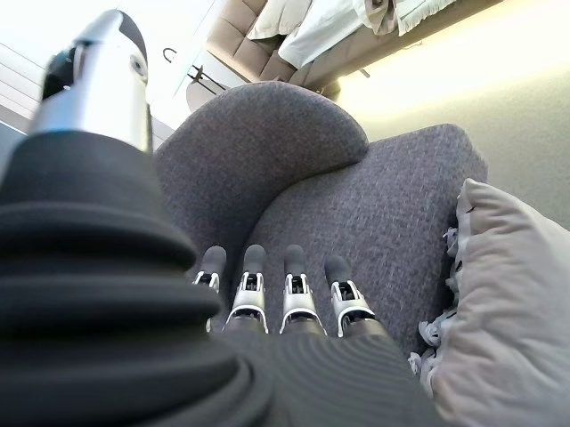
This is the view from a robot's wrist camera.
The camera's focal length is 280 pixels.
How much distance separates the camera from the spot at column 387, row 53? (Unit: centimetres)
It's roughly 124.8 centimetres from the lens.

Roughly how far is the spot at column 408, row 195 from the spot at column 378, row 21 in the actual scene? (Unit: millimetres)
I'd say 986 millimetres.

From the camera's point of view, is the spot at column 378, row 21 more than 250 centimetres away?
No

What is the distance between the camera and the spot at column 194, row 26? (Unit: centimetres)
Its depth is about 181.4 centimetres.

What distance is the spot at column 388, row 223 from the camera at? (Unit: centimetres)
Approximately 48.5 centimetres.

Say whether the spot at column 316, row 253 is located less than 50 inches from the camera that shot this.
Yes

